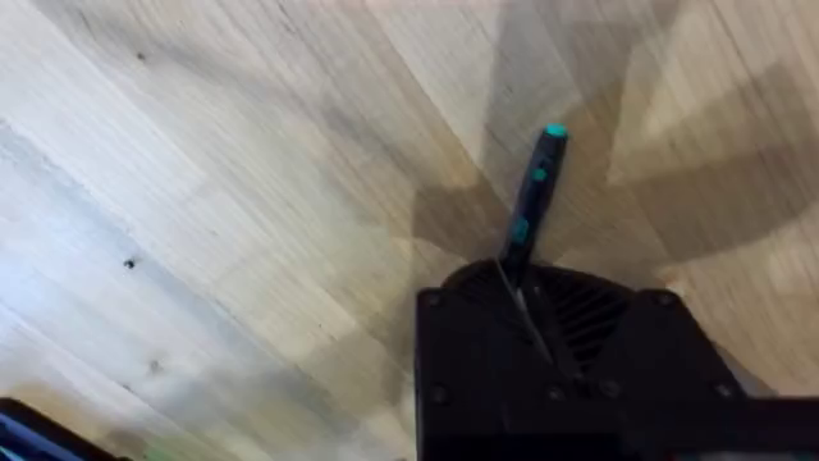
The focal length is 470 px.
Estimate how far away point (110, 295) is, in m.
0.225
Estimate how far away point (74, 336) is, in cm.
24.0
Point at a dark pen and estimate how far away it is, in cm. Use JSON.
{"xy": [534, 192], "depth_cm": 18.5}
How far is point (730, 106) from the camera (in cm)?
16.9
